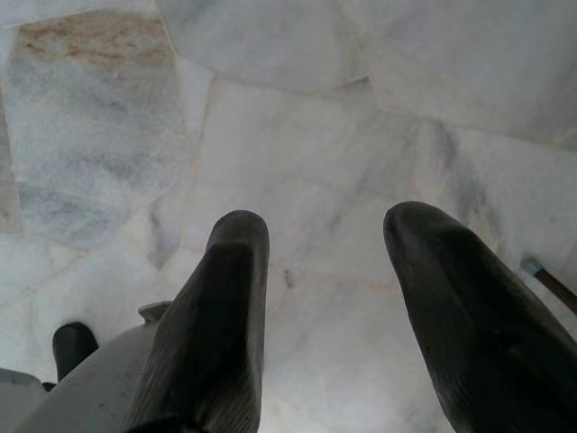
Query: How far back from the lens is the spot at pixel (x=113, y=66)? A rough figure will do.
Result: 25 inches
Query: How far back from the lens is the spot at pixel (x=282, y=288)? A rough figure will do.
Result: 25 inches
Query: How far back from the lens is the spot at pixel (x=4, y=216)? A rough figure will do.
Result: 25 inches
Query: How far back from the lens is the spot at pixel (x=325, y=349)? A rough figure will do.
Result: 25 inches
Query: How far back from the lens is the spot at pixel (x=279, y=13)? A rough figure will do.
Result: 26 inches
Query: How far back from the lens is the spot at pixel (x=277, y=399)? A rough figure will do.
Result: 25 inches
